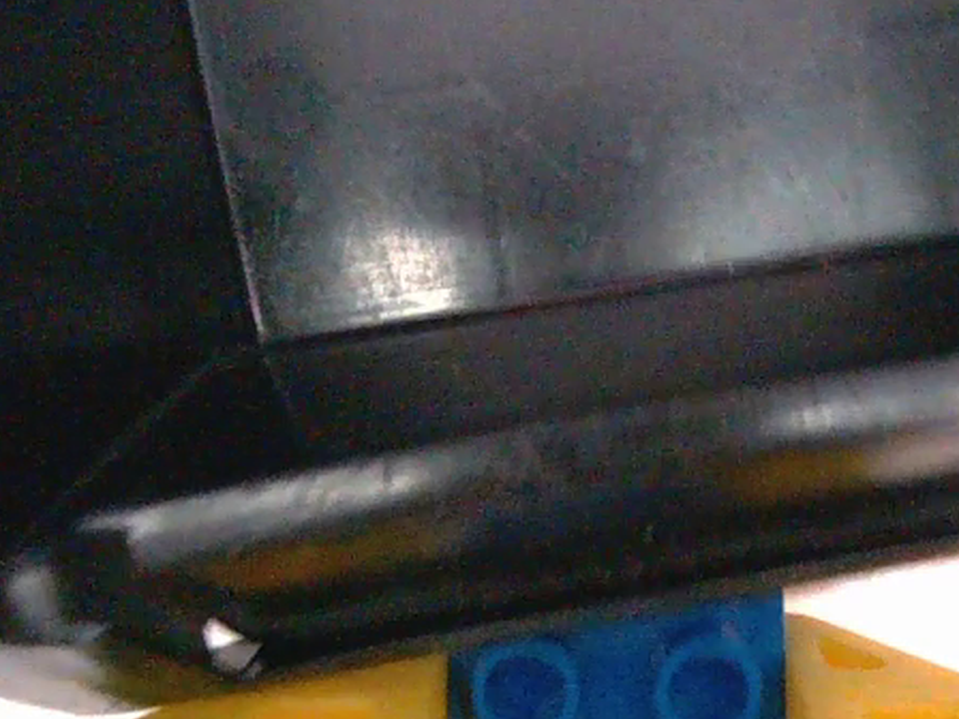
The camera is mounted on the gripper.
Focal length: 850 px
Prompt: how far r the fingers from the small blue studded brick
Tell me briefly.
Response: The small blue studded brick lies roughly 0.7 in from the fingertips.

